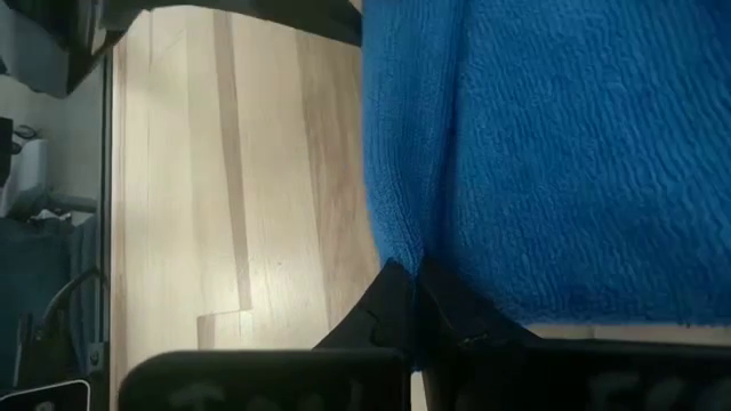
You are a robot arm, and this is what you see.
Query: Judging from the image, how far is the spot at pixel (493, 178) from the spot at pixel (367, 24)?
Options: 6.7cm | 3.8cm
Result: 6.7cm
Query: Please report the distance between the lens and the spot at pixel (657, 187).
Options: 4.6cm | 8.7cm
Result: 8.7cm
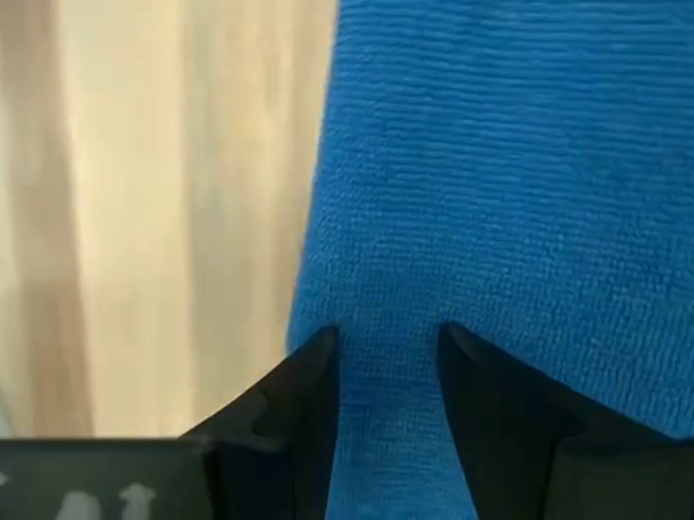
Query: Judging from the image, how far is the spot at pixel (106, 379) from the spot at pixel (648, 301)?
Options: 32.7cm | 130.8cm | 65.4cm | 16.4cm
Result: 16.4cm
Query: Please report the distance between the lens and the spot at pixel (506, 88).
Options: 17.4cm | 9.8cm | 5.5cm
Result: 9.8cm
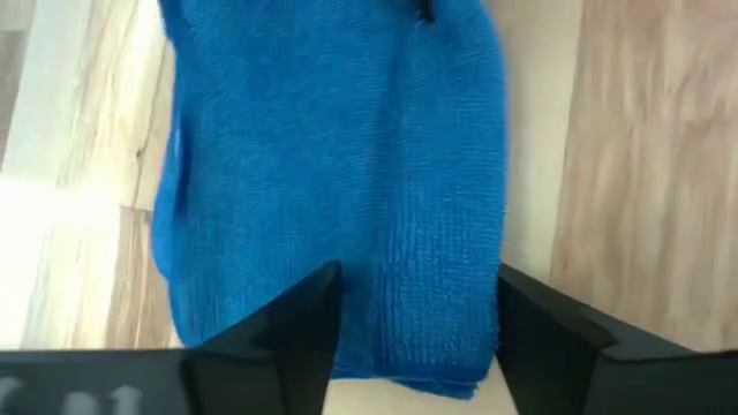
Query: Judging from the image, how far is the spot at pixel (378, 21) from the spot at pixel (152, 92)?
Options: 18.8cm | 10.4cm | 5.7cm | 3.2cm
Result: 10.4cm
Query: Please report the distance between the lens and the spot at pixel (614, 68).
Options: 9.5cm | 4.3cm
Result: 9.5cm
